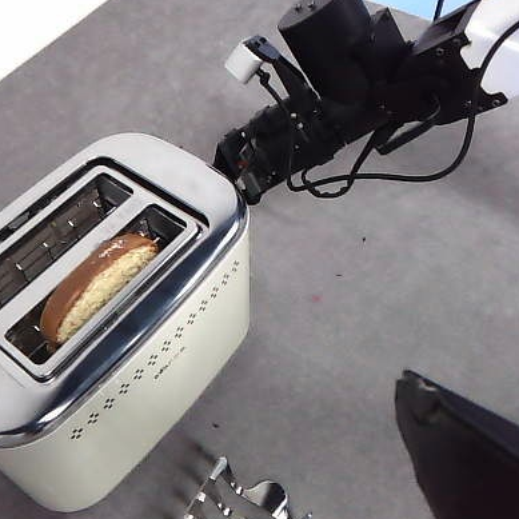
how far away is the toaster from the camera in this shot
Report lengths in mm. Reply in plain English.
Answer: In camera coordinates, the toaster has a depth of 368 millimeters.
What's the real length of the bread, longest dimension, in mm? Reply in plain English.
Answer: Along its longest axis, the bread measures 95 millimeters.
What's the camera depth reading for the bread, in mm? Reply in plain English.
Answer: From the viewpoint of this photo, the bread is 409 millimeters away.
